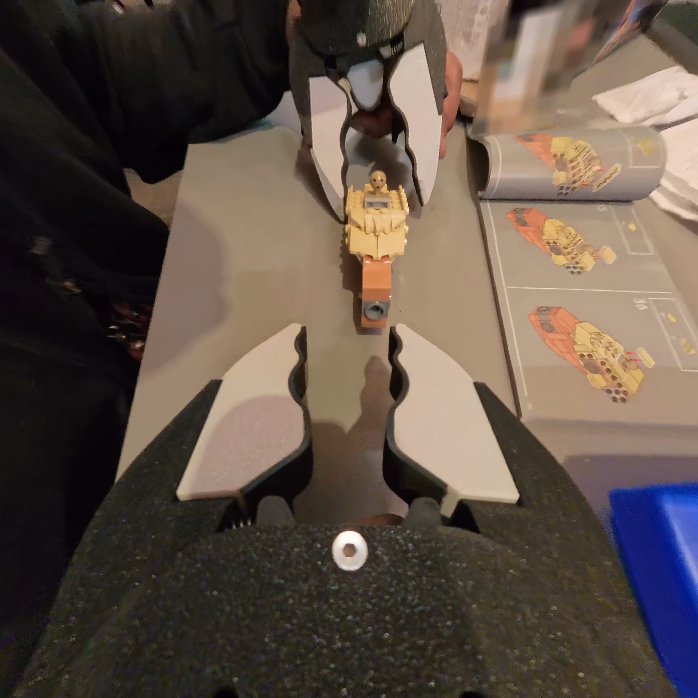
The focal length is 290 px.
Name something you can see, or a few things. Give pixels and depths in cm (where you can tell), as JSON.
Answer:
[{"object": "model", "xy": [377, 230], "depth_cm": 17.1}, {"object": "blurred box", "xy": [529, 56]}]

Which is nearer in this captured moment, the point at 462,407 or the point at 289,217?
the point at 462,407

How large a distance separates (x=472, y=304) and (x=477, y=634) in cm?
19.6

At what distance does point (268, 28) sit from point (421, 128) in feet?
0.551

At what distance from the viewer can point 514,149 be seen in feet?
0.750

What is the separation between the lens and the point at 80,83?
0.815 ft

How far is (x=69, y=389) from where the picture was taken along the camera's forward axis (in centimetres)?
16.3

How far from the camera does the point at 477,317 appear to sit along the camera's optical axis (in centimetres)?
20.5

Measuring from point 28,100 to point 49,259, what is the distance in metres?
0.098

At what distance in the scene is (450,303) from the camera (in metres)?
0.211

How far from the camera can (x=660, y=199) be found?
0.812 feet

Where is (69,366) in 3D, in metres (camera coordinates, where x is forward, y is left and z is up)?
(0.166, 0.159, -0.010)

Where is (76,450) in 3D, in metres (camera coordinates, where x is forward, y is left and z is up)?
(0.159, 0.148, -0.055)

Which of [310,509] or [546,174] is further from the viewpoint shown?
[546,174]

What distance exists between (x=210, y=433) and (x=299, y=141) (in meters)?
0.324

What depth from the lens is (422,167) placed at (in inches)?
8.48

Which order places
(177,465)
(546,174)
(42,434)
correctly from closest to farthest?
1. (177,465)
2. (42,434)
3. (546,174)

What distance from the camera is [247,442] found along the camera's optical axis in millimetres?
73
